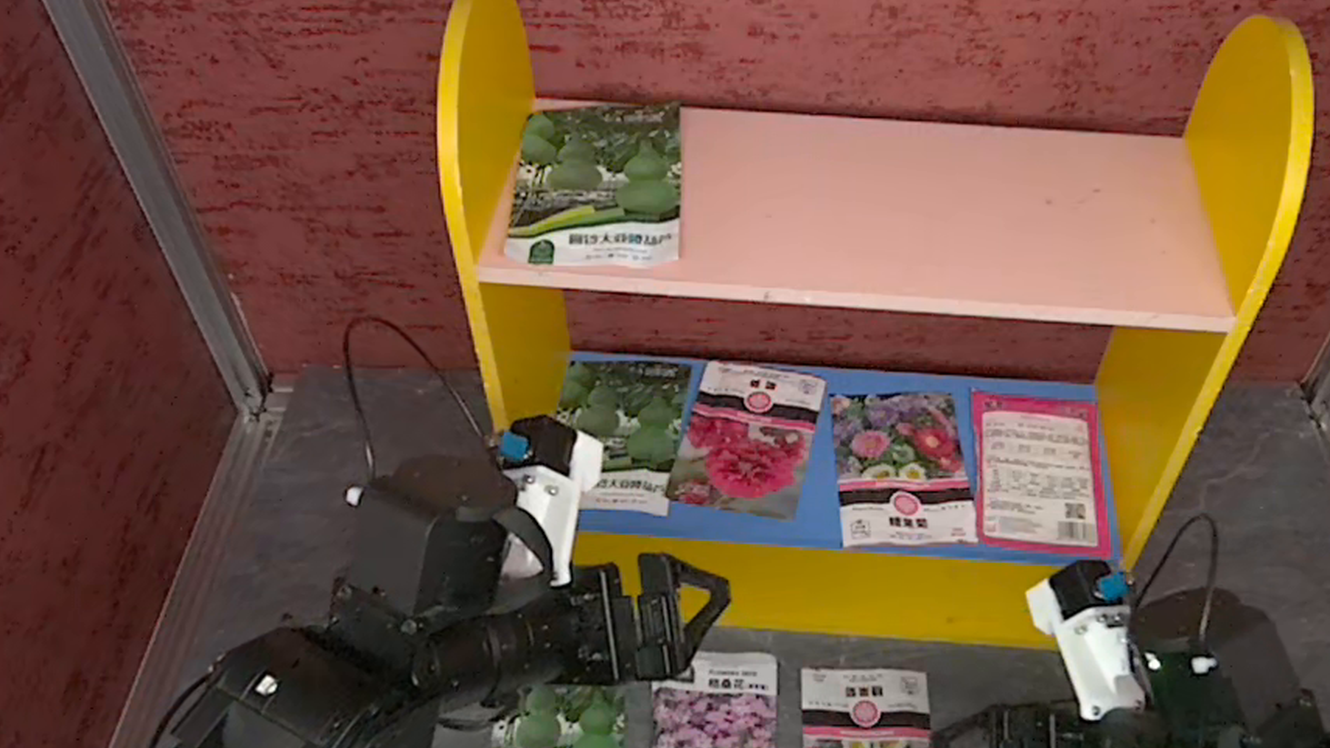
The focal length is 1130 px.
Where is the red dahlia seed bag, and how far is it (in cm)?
(747, 448), 98.5 cm
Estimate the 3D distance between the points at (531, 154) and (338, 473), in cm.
49.1
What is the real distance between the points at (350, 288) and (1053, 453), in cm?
72.8
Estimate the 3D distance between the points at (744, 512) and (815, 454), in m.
0.091
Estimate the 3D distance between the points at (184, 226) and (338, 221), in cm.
14.1
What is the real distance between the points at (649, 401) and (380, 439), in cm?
34.9
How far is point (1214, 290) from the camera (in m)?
0.737
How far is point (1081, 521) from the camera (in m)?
0.936
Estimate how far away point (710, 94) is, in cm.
99.5
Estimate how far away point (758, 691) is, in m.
0.989
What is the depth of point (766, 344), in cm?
123.9
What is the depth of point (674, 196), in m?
0.777
